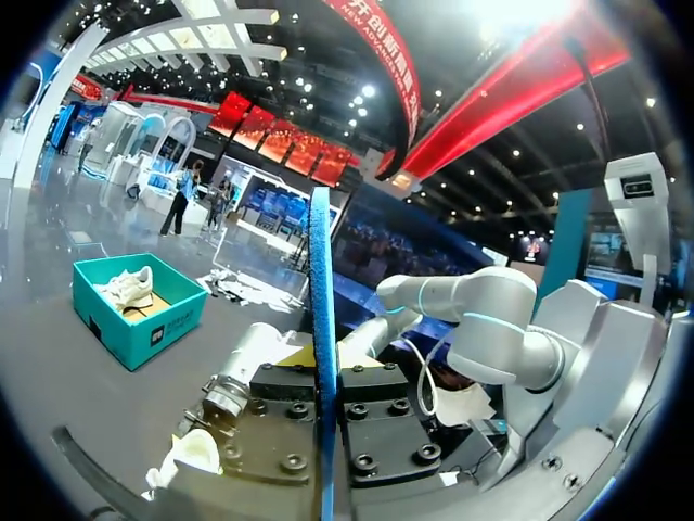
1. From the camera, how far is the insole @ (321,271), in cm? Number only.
8.3
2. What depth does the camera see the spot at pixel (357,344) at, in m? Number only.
0.541
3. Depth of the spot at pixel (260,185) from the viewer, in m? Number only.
6.214
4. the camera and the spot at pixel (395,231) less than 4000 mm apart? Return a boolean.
true
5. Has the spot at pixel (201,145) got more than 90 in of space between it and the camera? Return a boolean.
true
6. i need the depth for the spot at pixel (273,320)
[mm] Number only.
2771
